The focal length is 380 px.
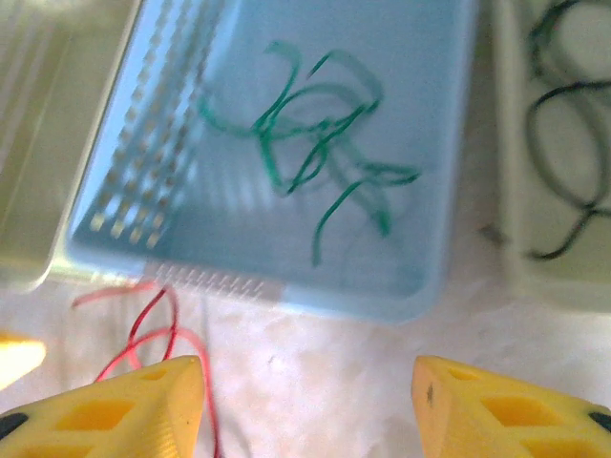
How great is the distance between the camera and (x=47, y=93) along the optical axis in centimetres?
39.8

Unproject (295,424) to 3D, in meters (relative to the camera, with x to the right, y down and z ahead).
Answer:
(-0.006, 0.117, 0.230)

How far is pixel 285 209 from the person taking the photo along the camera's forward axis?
0.267 metres

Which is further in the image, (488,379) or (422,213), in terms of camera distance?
(422,213)

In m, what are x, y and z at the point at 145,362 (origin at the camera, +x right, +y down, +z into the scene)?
(-0.119, 0.096, 0.277)

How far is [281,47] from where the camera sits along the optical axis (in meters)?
0.309

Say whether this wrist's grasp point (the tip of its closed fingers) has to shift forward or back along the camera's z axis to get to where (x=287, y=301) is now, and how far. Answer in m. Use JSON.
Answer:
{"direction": "forward", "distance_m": 0.069}

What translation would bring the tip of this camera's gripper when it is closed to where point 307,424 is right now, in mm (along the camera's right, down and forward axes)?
(1, 81, 134)

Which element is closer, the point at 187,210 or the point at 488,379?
the point at 488,379

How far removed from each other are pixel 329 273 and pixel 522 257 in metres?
0.126

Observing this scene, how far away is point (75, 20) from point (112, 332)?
339 millimetres

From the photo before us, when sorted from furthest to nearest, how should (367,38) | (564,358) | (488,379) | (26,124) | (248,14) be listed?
(26,124)
(248,14)
(367,38)
(564,358)
(488,379)

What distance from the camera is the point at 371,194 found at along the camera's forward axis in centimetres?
24.9

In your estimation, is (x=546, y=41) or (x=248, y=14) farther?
(x=248, y=14)

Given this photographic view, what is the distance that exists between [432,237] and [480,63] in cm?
16.8

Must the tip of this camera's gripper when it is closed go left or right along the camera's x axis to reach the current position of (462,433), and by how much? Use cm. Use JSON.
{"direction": "right", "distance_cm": 2.8}

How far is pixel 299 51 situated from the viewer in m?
0.302

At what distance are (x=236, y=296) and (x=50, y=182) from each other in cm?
29.9

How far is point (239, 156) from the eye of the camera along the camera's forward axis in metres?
0.293

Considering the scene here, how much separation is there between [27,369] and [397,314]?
0.278 metres

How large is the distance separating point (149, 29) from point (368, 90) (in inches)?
6.22

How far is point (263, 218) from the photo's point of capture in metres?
0.271

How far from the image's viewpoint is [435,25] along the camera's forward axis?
0.265 m

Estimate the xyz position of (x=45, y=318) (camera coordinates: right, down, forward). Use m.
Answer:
(-0.225, 0.073, 0.320)

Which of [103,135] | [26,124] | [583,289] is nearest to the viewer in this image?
[583,289]

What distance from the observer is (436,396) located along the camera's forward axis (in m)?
0.079

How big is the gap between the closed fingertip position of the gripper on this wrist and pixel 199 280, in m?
0.102
